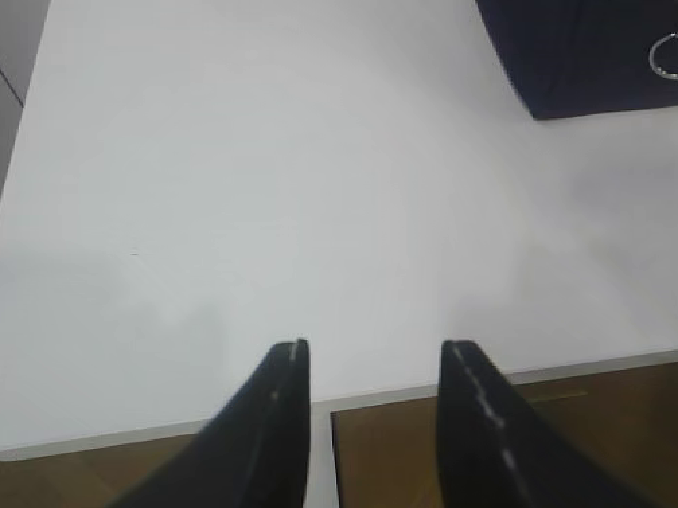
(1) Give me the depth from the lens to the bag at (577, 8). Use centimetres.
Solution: The z-distance from the camera to the bag at (577, 8) is 34.5 cm.
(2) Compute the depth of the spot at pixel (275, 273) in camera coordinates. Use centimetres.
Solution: The spot at pixel (275, 273) lies at roughly 34.7 cm from the camera.
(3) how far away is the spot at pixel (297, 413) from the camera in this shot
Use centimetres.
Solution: Along the camera's viewing axis, the spot at pixel (297, 413) is 10.3 cm out.
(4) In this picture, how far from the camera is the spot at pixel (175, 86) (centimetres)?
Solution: The distance from the camera to the spot at pixel (175, 86) is 41.5 cm.
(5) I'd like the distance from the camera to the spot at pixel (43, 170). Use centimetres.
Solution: Seen from the camera, the spot at pixel (43, 170) lies at a depth of 38.1 cm.
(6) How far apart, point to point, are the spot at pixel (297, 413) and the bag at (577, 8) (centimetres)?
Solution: The 3D distance between the spot at pixel (297, 413) and the bag at (577, 8) comes to 31.7 cm.
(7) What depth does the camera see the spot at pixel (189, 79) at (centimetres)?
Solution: Measured from the camera, the spot at pixel (189, 79) is 41.9 cm away.
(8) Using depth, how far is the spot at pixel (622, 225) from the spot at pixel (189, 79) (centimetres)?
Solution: The estimated distance from the spot at pixel (189, 79) to the spot at pixel (622, 225) is 27.5 cm.
